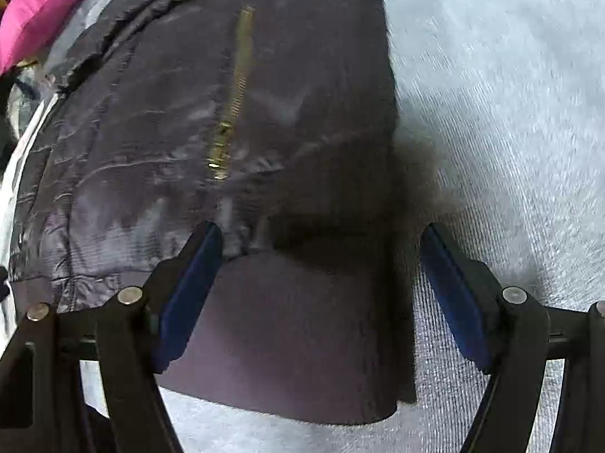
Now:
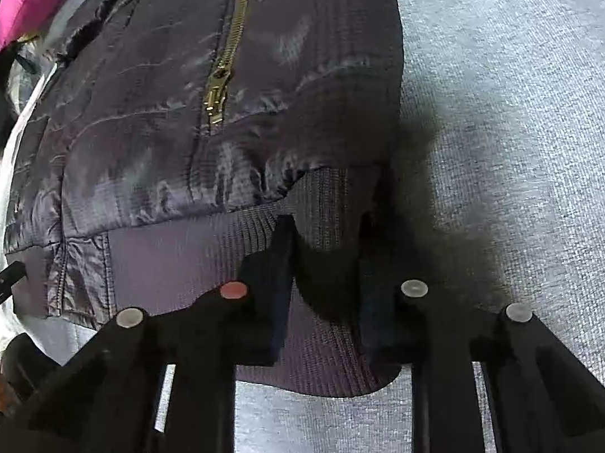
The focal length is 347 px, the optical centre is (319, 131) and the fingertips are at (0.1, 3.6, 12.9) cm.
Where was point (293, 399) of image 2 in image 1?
[297, 426]
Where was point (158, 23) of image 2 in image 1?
[160, 66]
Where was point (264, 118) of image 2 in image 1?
[259, 177]
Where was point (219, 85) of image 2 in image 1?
[222, 142]
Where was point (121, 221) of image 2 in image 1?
[134, 266]
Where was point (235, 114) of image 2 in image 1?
[236, 171]
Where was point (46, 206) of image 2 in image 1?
[54, 242]
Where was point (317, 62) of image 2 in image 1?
[316, 130]
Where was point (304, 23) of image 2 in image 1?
[304, 86]
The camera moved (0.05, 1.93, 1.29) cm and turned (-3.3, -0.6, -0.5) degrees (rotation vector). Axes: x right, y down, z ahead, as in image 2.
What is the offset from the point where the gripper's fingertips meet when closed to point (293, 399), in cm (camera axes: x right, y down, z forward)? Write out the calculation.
Match in image 1: (297, 426)
Lens distortion: too large to triangulate
Depth by eye ≈ 11.5 cm
Right of the camera ≈ -1.2 cm
Down from the camera ≈ 11.5 cm
Offset = (right, down, depth) − fingertips = (-1.2, 11.5, 11.5) − (0.1, 3.6, 12.9) = (-1.3, 7.9, -1.4) cm
Would closing now pinch that exact spot? no
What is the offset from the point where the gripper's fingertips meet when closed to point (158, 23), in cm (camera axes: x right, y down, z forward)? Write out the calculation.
Match in image 1: (160, 66)
Lens distortion: too large to triangulate
Depth by eye ≈ 23.9 cm
Right of the camera ≈ -12.6 cm
Down from the camera ≈ -8.4 cm
Offset = (right, down, depth) − fingertips = (-12.6, -8.4, 23.9) − (0.1, 3.6, 12.9) = (-12.7, -12.0, 11.0) cm
Would closing now pinch that exact spot? no
